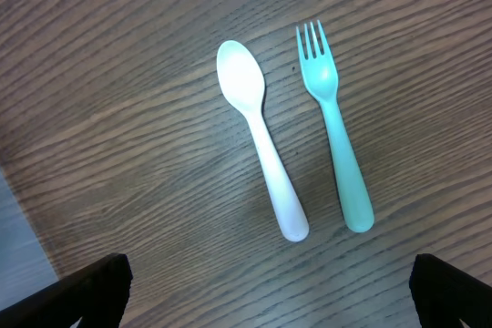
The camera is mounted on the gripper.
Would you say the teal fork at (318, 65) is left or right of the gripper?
Right
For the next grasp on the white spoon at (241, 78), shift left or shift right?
Left
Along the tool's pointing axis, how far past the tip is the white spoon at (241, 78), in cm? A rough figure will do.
About 15cm
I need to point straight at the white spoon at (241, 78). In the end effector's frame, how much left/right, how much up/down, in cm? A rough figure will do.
Left by 2cm, then up by 4cm
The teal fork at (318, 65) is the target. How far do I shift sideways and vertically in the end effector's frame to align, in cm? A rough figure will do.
Right by 4cm, then up by 5cm
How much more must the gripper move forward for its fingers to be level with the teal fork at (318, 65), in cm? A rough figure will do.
About 16cm
